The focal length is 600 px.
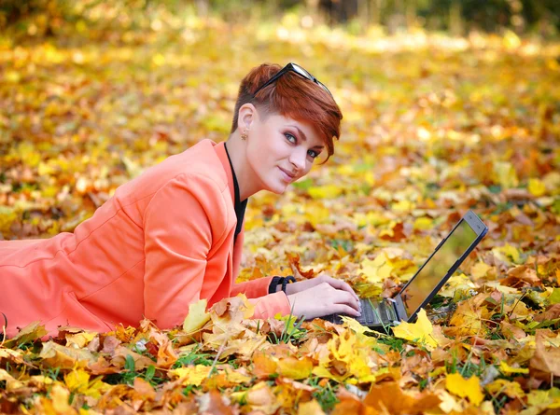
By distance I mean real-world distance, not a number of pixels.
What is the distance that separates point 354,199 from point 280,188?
2346 mm

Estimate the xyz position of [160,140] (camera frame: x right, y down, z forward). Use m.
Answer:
(-1.13, -0.64, 5.65)

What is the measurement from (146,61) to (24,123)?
2530mm

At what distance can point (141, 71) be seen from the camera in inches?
293

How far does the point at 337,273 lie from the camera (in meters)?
2.92

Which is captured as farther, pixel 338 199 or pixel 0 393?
pixel 338 199

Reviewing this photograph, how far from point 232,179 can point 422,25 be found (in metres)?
10.4

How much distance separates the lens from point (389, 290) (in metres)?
2.67

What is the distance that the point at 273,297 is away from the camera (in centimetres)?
221

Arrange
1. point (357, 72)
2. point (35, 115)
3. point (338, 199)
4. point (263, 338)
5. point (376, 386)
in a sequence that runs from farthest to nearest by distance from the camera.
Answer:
point (357, 72) → point (35, 115) → point (338, 199) → point (263, 338) → point (376, 386)

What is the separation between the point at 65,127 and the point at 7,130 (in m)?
0.50

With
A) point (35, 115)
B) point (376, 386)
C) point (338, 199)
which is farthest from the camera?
point (35, 115)

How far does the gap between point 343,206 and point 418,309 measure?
2165mm

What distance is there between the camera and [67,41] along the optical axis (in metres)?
8.09

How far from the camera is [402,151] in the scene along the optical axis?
556 cm

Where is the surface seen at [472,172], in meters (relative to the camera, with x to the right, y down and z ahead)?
(1.56, -0.29, 4.83)

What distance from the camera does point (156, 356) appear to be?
1.95 meters

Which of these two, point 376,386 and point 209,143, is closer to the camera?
point 376,386

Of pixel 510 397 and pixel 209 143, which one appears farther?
pixel 209 143

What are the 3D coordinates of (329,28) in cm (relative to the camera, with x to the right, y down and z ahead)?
(88, -323, 1078)

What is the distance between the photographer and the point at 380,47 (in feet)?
31.1

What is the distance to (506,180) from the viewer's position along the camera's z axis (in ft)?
14.8

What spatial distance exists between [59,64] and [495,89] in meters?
5.29
